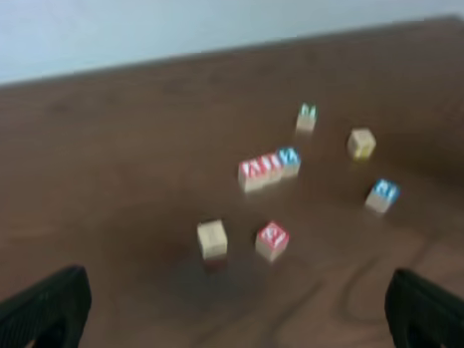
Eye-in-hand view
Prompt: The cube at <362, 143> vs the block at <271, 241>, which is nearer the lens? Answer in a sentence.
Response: Comparing the cube at <362, 143> and the block at <271, 241>, the smaller distance from the camera belongs to the block.

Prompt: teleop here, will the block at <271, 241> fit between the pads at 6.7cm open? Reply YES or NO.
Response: YES

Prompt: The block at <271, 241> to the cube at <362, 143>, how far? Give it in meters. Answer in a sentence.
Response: The segment joining the block at <271, 241> and the cube at <362, 143> has a length of 0.236m.

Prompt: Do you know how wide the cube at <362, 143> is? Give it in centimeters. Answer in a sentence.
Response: The width across the cube at <362, 143> works out to 4.2cm.

